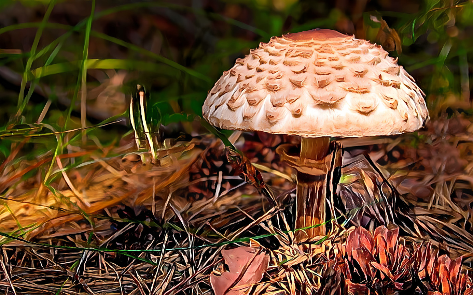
Any idea how wide the parasol mushroom seen at (316,102) is (centimeters)? A rough figure will do. Answer in JSON. Answer: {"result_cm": 12}
What's the depth to the parasol mushroom seen at (316,102) (centimeters)? A rough figure will do. Answer in JSON. Answer: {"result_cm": 26}
